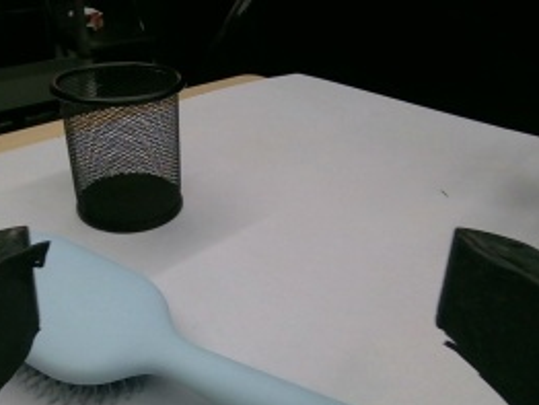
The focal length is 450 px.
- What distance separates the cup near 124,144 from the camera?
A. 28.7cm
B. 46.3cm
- A.
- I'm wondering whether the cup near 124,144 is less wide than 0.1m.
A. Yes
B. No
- A.
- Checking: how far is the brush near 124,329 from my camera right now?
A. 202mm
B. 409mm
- A.
